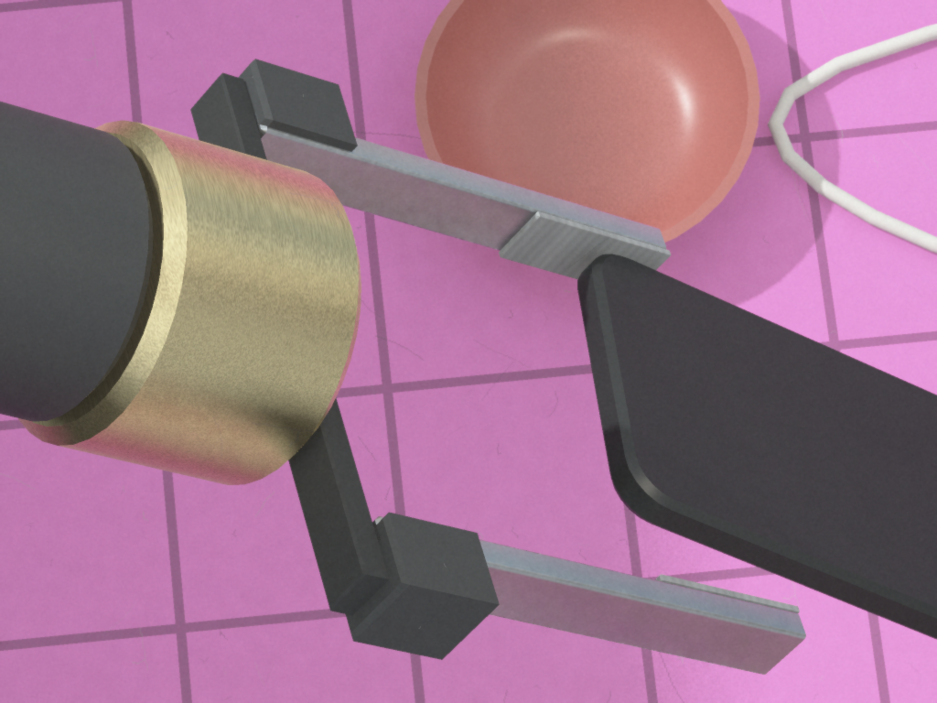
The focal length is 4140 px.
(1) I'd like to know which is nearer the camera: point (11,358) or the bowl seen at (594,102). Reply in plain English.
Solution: In the depth comparison of point (11,358) and the bowl seen at (594,102), the closer one is point (11,358).
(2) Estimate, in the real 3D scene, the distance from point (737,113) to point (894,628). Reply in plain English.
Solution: The direct distance between point (737,113) and point (894,628) works out to 6 inches.
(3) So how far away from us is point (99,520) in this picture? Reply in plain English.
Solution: The camera is separated from point (99,520) by 42 inches.
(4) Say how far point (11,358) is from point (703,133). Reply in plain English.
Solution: The straight-line distance between point (11,358) and point (703,133) is 16 inches.
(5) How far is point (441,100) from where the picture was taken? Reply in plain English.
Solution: Along the camera's viewing axis, point (441,100) is 43 inches out.
